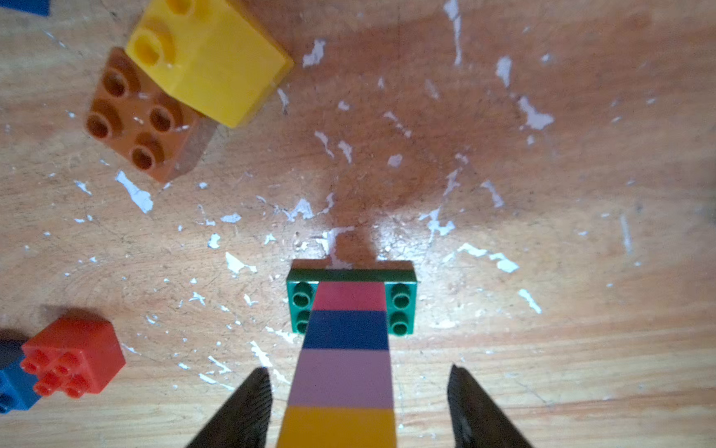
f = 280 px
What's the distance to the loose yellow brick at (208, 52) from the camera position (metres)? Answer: About 0.082 m.
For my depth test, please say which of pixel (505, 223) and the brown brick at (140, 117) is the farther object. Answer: The farther one is pixel (505, 223).
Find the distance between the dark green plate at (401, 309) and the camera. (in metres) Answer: Estimated at 0.137 m.
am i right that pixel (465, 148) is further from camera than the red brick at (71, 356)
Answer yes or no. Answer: no
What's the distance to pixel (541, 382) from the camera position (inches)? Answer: Pixel (541, 382) sits about 6.6 in away.
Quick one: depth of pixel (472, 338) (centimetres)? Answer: Roughly 15.6 cm from the viewpoint.
